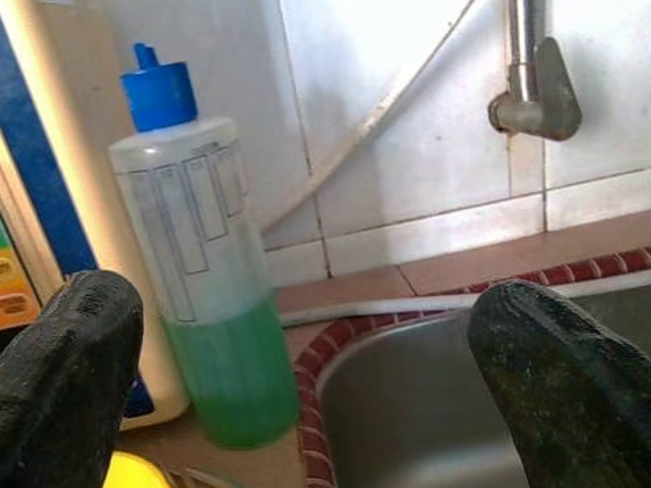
Operator: Report the longest visible dimension of the green soap bottle. I need it in meters.
Robot: About 0.210 m.
Operator: Any idea how wide the green soap bottle is? I need it in meters.
Robot: About 0.056 m.
